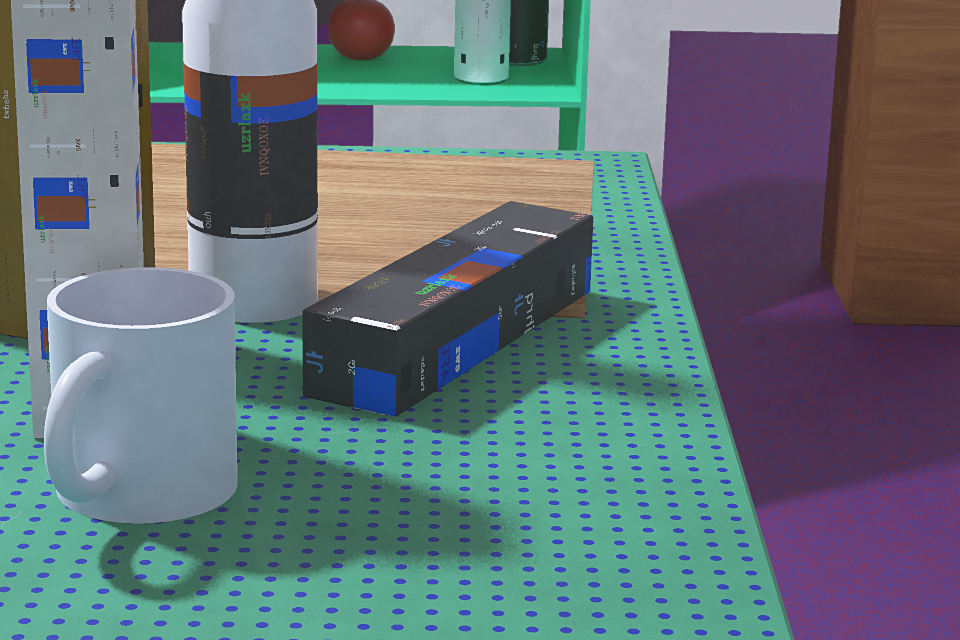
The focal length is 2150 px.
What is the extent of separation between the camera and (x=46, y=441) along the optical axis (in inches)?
28.97

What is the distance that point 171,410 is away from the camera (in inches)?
30.31

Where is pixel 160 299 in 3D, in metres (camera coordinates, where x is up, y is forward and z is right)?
(0.008, 0.821, -0.122)

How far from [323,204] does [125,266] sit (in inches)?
13.27

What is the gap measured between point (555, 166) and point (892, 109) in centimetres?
225.8

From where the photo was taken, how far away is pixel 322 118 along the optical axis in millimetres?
4706

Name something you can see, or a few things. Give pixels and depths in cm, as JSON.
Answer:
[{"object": "box", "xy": [444, 307], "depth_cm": 90.0}]

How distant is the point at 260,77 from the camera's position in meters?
0.945

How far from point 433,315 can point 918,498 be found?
2.096m

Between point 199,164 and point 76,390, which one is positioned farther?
point 199,164

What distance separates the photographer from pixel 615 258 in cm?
108.5

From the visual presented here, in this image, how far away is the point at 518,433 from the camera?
869 millimetres

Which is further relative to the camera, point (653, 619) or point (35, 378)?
point (35, 378)

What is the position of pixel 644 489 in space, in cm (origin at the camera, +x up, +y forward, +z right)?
(-6.5, 82.0, 6.3)

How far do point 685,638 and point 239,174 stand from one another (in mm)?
350

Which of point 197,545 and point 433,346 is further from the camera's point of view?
point 433,346

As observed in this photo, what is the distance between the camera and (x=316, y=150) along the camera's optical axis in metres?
0.983

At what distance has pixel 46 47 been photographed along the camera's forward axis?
799 mm
